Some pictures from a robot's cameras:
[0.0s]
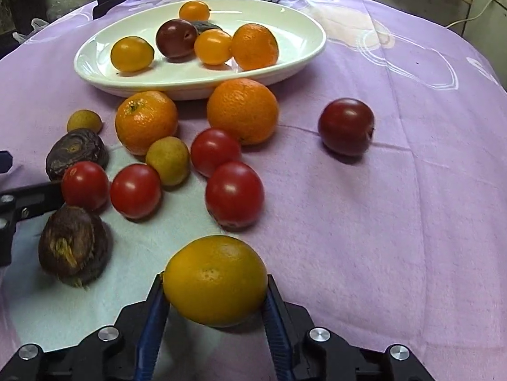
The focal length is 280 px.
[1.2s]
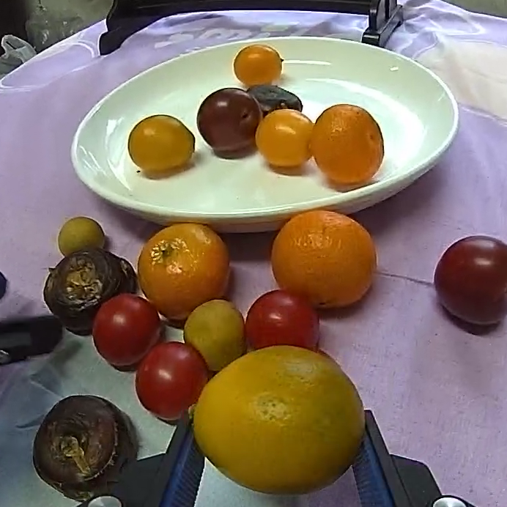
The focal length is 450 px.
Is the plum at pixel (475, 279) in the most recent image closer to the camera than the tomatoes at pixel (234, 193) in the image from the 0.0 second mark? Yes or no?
No
